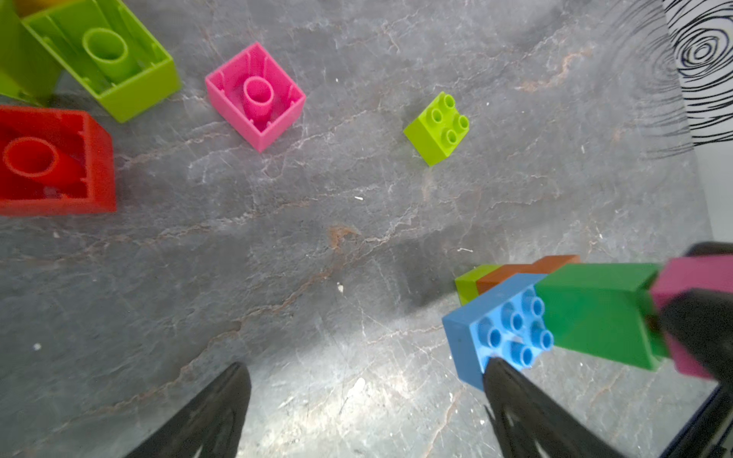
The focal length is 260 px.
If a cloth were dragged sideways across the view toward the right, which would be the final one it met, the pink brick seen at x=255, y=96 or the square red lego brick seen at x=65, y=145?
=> The pink brick.
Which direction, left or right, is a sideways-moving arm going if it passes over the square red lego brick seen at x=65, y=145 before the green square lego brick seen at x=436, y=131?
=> Right.
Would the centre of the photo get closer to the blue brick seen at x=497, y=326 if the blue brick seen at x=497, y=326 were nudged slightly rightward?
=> No.
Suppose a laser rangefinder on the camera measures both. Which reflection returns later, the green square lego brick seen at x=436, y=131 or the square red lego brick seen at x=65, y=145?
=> The green square lego brick.
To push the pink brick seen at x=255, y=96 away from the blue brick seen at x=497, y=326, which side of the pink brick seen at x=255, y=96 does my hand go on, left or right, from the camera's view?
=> Right.
